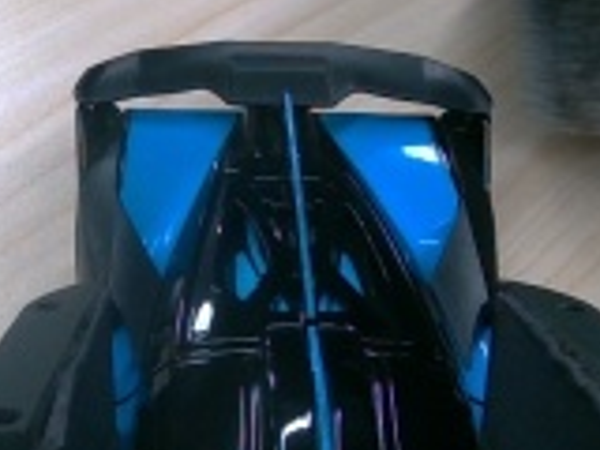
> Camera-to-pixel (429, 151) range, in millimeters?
approximately 121 mm
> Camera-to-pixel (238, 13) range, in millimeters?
approximately 204 mm
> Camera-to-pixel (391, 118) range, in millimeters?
approximately 126 mm
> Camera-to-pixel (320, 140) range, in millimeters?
approximately 116 mm
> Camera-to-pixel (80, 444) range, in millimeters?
approximately 75 mm
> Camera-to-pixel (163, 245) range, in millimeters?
approximately 101 mm
